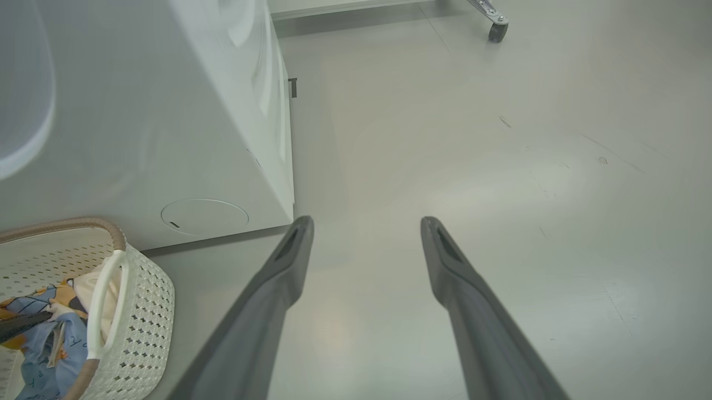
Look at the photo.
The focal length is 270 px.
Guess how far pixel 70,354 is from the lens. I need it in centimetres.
28.3
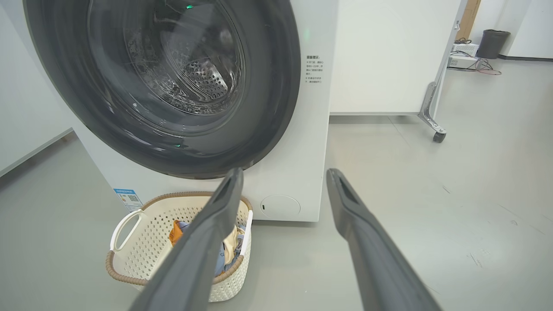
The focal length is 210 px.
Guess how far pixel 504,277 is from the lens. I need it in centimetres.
47.6
